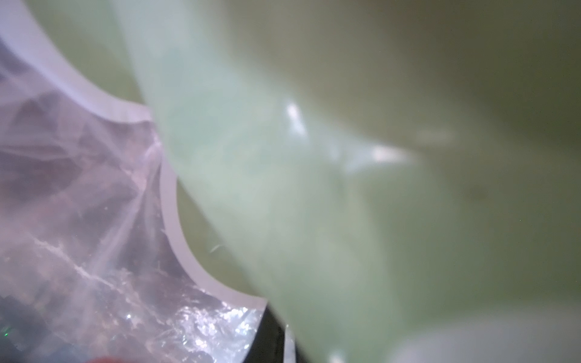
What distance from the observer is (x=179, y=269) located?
4.76 inches

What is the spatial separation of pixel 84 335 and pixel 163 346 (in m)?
0.083

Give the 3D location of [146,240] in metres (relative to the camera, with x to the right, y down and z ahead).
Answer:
(-0.085, 0.033, 0.120)

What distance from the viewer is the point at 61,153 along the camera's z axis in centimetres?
11.3

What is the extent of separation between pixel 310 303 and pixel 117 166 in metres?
0.112

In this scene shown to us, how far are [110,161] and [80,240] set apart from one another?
0.308ft

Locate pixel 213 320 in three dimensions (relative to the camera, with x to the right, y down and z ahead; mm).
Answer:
(-47, 80, 125)

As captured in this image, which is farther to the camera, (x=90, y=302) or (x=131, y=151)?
(x=90, y=302)

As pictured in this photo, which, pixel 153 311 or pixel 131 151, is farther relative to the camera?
pixel 153 311

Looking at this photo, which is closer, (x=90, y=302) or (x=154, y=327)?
(x=154, y=327)

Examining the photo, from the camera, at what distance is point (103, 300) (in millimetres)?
166

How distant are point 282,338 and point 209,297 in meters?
0.071

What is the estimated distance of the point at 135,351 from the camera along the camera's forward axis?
0.165 meters

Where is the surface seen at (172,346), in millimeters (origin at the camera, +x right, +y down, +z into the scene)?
(-87, 114, 150)

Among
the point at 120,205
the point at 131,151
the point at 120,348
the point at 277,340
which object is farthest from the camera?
the point at 120,348

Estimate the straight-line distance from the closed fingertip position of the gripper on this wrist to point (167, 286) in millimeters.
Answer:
88

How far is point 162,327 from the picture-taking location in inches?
5.82

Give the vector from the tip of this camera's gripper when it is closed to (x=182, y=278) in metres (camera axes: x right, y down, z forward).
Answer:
(-0.066, 0.005, 0.028)

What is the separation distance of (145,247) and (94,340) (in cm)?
12.8

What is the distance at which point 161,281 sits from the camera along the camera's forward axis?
0.131m

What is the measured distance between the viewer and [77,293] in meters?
0.176

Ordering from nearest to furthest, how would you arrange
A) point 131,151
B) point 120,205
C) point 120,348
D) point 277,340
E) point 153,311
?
1. point 277,340
2. point 131,151
3. point 120,205
4. point 153,311
5. point 120,348

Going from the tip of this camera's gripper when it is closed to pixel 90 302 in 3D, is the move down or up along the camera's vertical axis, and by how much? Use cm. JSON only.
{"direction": "down", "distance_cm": 4.7}

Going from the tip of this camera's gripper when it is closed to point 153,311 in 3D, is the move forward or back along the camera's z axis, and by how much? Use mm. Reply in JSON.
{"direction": "forward", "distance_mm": 51}

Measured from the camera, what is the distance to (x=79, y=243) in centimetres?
15.2

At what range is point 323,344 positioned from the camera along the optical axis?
0.081 m
